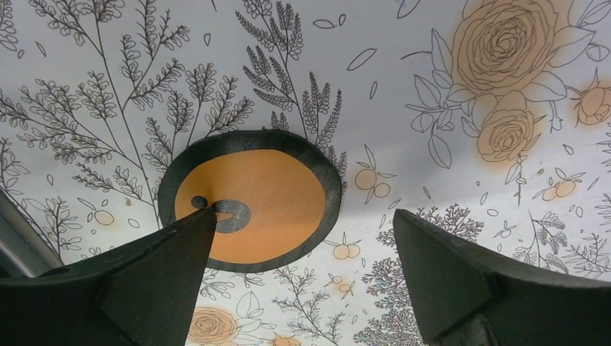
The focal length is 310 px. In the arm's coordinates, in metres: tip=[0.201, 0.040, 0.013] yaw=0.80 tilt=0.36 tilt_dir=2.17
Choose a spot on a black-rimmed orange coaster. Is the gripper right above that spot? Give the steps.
Black-rimmed orange coaster: pixel (257, 174)
Where the gripper would land: (301, 209)
Gap right in the picture ≈ -0.020 m
Gap up in the picture ≈ 0.021 m
Picture right, in the arm's axes = (cos(yaw), sin(yaw)) = (cos(0.80), sin(0.80)) = (0.697, 0.717)
Picture up, in the arm's axes = (-sin(yaw), cos(yaw)) = (-0.717, 0.697)
Move = gap right · picture right + gap up · picture up = -0.020 · (0.697, 0.717) + 0.021 · (-0.717, 0.697) = (-0.029, 0.000) m
Target = tip + move = (0.201, 0.040) + (-0.029, 0.000) = (0.172, 0.040) m
Distance to move = √((-0.029)² + 0.000²) = 0.029 m
Lined up (within 0.02 m)? 0.029 ≥ 0.02, so no
